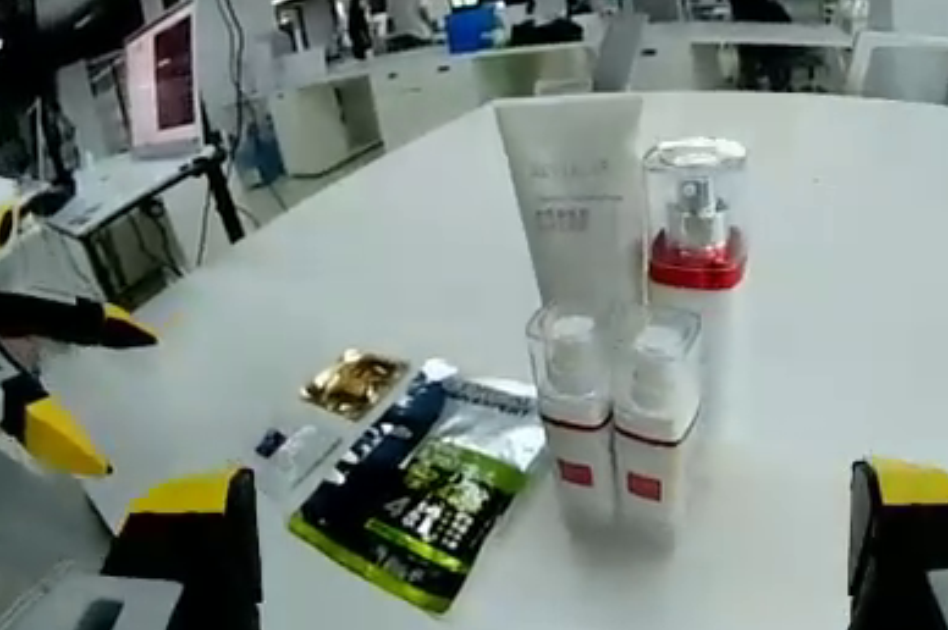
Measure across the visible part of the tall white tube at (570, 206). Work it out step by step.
Actual size ≈ 4.9 cm
Edge pixels: (519, 206), (638, 206)
Size in pixels = 638 − 519 = 119 px
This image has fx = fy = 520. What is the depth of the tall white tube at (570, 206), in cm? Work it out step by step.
Distance = focal length × actual size / size in pixels = 520 × 4.9 / 119 = 21.4 cm
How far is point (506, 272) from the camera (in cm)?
47.5
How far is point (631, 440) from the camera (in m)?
0.18
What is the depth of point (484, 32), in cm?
271.1
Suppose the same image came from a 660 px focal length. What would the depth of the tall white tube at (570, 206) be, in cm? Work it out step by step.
Distance = focal length × actual size / size in pixels = 660 × 4.9 / 119 = 27.2 cm
